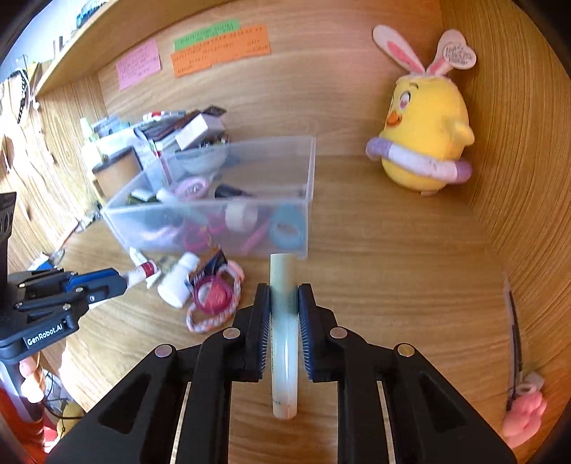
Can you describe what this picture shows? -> A black gripper reaches over a wooden desk that holds a clear bin of assorted items, some small clutter and a yellow plush toy with bunny ears.
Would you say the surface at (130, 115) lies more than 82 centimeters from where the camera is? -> no
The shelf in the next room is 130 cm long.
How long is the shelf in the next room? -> 130 cm
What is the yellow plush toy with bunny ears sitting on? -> The wooden surface
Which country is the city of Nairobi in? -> Nairobi is in Kenya.
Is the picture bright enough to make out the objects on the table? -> Yes, the scene is well lit and the objects are easy to make out.
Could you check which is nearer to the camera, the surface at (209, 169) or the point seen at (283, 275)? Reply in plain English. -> In this photo, of the surface at (209, 169) and the point seen at (283, 275), the one closer to the camera is the point seen at (283, 275).
